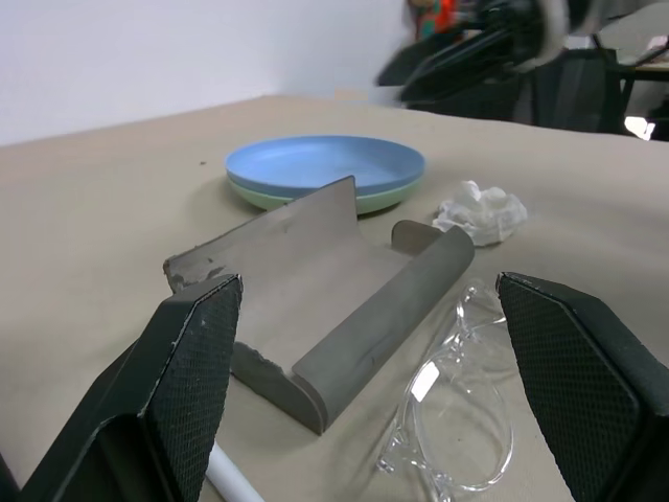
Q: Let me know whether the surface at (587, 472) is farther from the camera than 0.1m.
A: no
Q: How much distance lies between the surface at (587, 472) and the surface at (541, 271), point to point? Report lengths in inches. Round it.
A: 9in
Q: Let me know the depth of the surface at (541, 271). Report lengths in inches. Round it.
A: It's about 10in away.
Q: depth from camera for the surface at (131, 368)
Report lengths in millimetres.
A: Somewhere near 63mm.
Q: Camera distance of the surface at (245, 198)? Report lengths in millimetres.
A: Around 360mm.
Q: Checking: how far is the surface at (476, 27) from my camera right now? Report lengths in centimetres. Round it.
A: I'd estimate 25cm.
